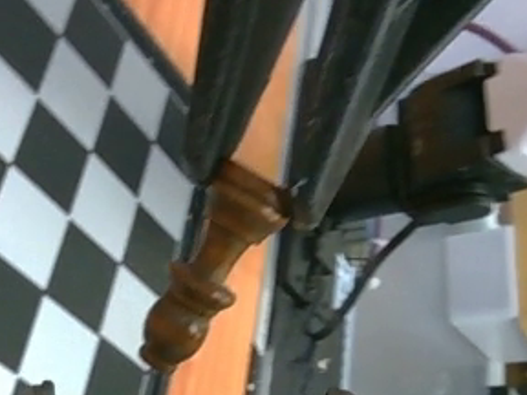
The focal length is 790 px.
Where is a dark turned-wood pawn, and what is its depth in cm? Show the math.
Location: (249, 203)
Edges: (157, 368), (263, 177)
Span in pixels = sqrt((263 - 157)^2 + (368 - 177)^2) = 218 px
Actual span ≈ 4.1 cm
Distance from the camera = focal length * actual span / span in pixels = 790 * 4.1 / 218 = 14.9 cm
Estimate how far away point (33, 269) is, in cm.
30.7
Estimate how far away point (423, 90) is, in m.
0.510
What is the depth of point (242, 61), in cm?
13.5
